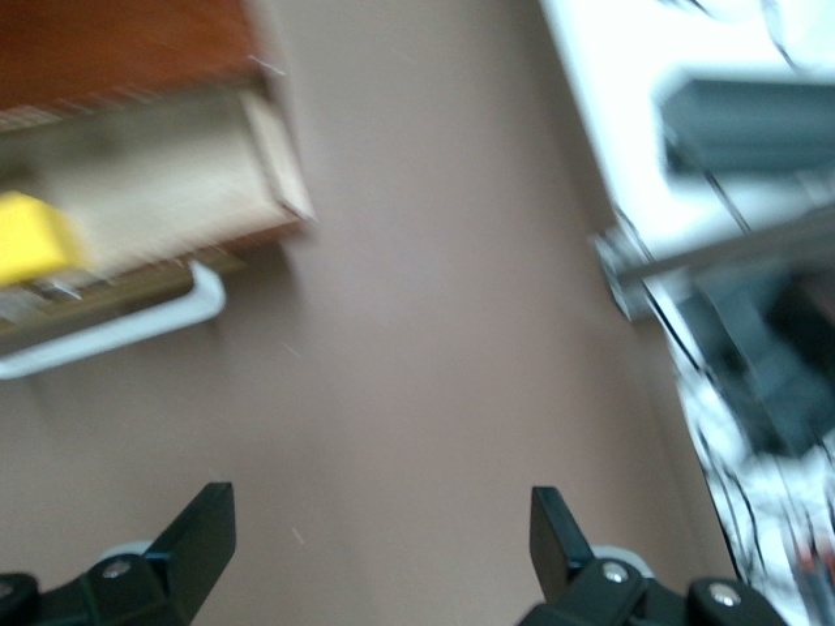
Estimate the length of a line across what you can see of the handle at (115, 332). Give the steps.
Actual span ≈ 19.0 cm
Edges: (36, 372), (221, 280)
Span in pixels = sqrt((221 - 36)^2 + (372 - 280)^2) = 207 px
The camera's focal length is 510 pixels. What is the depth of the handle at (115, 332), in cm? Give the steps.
Distance from the camera = focal length * actual span / span in pixels = 510 * 19.0 / 207 = 46.8 cm
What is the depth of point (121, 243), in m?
0.394
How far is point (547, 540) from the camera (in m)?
0.128
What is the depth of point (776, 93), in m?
0.604
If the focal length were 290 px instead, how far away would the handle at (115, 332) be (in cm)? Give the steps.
Distance from the camera = focal length * actual span / span in pixels = 290 * 19.0 / 207 = 26.6 cm
